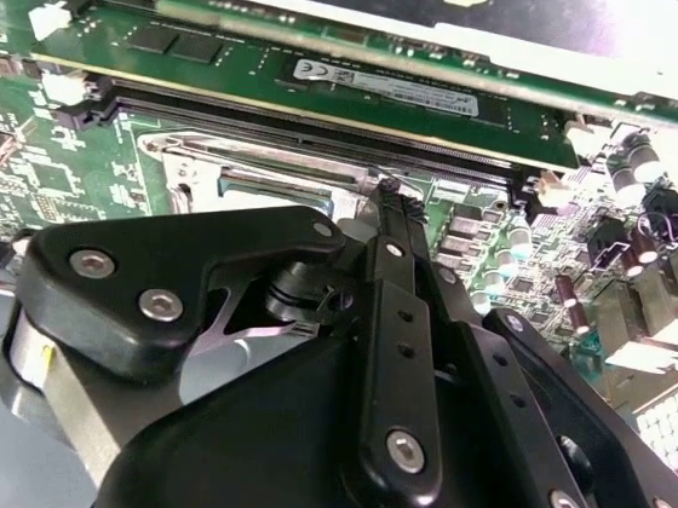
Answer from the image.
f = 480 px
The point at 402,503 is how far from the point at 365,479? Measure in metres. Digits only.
0.005

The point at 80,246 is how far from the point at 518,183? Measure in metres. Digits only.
0.122

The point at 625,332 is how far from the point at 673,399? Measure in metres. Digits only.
0.035

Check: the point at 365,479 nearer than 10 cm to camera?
yes

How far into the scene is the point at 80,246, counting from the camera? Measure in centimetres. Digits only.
7.5

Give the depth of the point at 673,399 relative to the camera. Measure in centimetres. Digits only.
18.0

